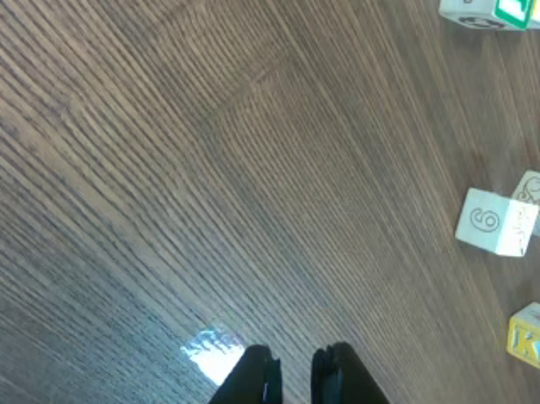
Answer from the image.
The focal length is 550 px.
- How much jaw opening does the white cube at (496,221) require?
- 3.7 cm
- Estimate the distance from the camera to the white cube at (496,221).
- 29.3 cm
